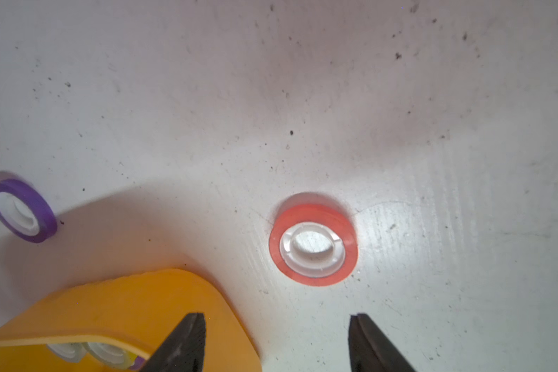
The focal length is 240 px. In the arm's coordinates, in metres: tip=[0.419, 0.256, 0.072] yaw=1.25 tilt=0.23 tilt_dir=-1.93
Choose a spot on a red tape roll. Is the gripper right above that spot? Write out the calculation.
Red tape roll: at (313, 246)
Spot straight below the gripper: (306, 238)
Offset right in the image ≈ 0.004 m
Offset up in the image ≈ -0.005 m
Image right, in the arm's axes = (cos(yaw), sin(yaw)) = (cos(1.25), sin(1.25)) = (0.315, 0.949)
Image up, in the arm's axes = (-sin(yaw), cos(yaw)) = (-0.949, 0.315)
Move = offset right × image right + offset up × image up = 0.004 × (0.315, 0.949) + (-0.005) × (-0.949, 0.315) = (0.006, 0.002) m
New position = tip + move = (0.419, 0.256) + (0.006, 0.002) = (0.425, 0.258) m
Distance to move = √(0.006² + 0.002²) = 0.006 m
Lined up (within 0.02 m)? 0.006 < 0.02, so yes
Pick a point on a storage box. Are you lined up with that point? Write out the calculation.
Storage box: at (130, 304)
Spot straight below the gripper: (306, 238)
Offset right in the image ≈ -0.108 m
Offset up in the image ≈ -0.040 m
Image right, in the arm's axes = (cos(yaw), sin(yaw)) = (cos(1.25), sin(1.25)) = (0.315, 0.949)
Image up, in the arm's axes = (-sin(yaw), cos(yaw)) = (-0.949, 0.315)
Move = offset right × image right + offset up × image up = -0.108 × (0.315, 0.949) + (-0.040) × (-0.949, 0.315) = (0.004, -0.115) m
New position = tip + move = (0.419, 0.256) + (0.004, -0.115) = (0.423, 0.141) m
Distance to move = √(0.004² + (-0.115)²) = 0.115 m
Lined up (within 0.02 m)? 0.115 ≥ 0.02, so no
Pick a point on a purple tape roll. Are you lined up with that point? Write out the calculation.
Purple tape roll: at (21, 209)
Spot straight below the gripper: (306, 238)
Offset right in the image ≈ -0.243 m
Offset up in the image ≈ -0.012 m (as if seen from straight overhead; perspective puts the point's pixel above the landing spot)
Image right, in the arm's axes = (cos(yaw), sin(yaw)) = (cos(1.25), sin(1.25)) = (0.315, 0.949)
Image up, in the arm's axes = (-sin(yaw), cos(yaw)) = (-0.949, 0.315)
Move = offset right × image right + offset up × image up = -0.243 × (0.315, 0.949) + (-0.012) × (-0.949, 0.315) = (-0.065, -0.234) m
New position = tip + move = (0.419, 0.256) + (-0.065, -0.234) = (0.354, 0.022) m
Distance to move = √((-0.065)² + (-0.234)²) = 0.243 m
Lined up (within 0.02 m)? 0.243 ≥ 0.02, so no
